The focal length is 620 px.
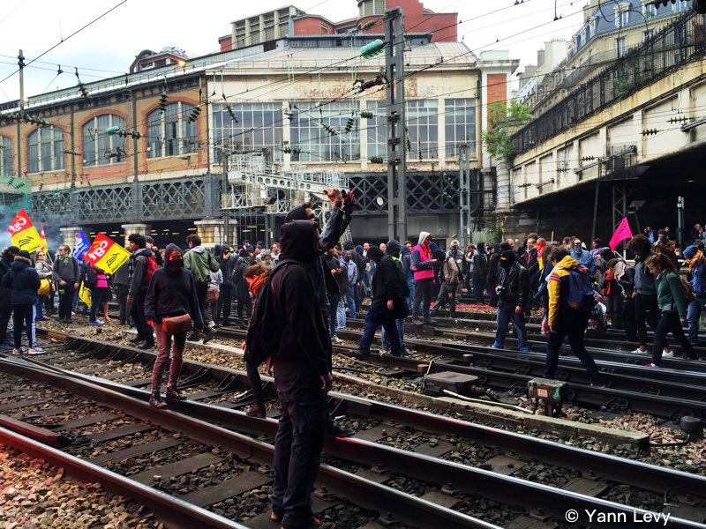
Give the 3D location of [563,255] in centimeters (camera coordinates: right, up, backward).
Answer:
(282, 12, -832)

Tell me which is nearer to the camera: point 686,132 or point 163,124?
point 686,132

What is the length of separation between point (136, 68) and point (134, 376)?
5376 cm

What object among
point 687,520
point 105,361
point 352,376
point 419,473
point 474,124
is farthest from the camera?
point 474,124

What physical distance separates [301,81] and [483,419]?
33673 millimetres

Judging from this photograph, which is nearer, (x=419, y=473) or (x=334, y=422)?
(x=419, y=473)

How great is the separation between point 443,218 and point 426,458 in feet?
111

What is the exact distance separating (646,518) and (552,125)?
86.3 ft

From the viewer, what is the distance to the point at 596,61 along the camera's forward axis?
144 ft

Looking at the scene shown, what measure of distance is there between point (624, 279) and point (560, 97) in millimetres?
30707

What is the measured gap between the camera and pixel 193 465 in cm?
580

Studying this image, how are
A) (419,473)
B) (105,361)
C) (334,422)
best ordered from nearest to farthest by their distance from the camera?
(419,473) → (334,422) → (105,361)

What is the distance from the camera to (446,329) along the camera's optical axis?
14.0 metres

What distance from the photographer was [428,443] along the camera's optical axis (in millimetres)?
6281

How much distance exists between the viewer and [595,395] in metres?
7.91

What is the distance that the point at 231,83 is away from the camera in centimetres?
3850

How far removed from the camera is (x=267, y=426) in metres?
6.52

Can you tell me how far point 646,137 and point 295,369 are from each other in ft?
59.5

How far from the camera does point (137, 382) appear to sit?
901 cm

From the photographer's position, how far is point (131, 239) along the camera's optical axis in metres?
11.2

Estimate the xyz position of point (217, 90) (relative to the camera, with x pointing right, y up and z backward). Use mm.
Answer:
(-8450, 10872, -38781)

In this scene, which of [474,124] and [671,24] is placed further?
[474,124]

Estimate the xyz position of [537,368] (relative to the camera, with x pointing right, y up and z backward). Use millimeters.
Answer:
(2809, -1597, -9492)
